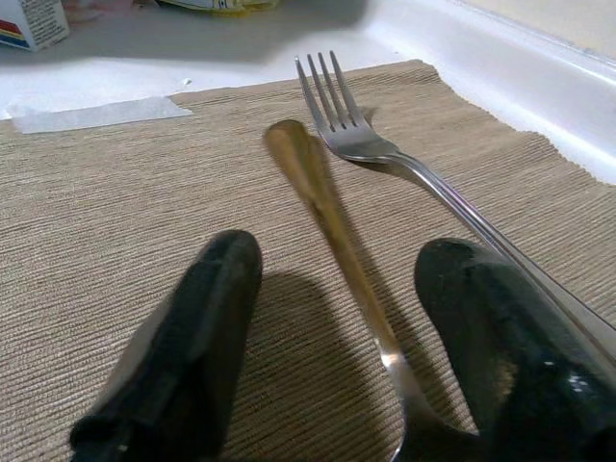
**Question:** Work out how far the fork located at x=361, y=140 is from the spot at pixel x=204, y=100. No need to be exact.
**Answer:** Approximately 8 cm.

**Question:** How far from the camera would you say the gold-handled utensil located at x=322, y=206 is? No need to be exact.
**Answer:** Approximately 13 cm.

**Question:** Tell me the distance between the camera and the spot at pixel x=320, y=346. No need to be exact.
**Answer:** Approximately 10 cm.

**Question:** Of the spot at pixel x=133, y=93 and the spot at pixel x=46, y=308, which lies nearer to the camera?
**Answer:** The spot at pixel x=46, y=308.

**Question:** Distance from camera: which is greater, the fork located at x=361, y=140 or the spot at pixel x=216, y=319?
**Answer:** The fork located at x=361, y=140.

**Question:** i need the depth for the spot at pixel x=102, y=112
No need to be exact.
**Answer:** Approximately 17 cm.

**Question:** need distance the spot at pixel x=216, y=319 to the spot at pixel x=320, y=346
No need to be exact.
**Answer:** Approximately 3 cm.

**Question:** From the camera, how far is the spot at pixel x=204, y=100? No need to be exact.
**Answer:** Approximately 18 cm.

